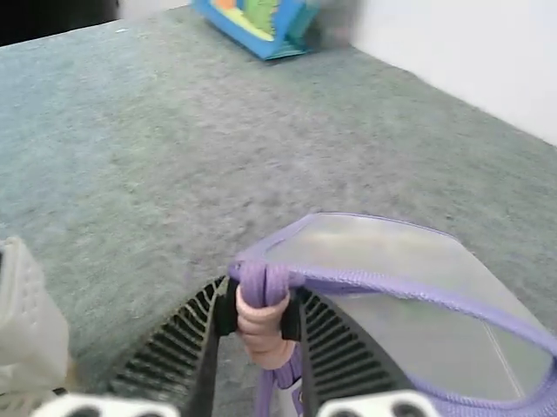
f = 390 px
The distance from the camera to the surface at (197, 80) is 496 millimeters.
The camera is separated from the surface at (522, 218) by 363 millimeters.
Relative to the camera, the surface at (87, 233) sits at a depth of 320 millimeters.
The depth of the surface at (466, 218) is 359 millimeters.
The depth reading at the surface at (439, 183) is 390 millimeters.
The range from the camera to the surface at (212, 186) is 367 millimeters.
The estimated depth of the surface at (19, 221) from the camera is 324 millimeters.
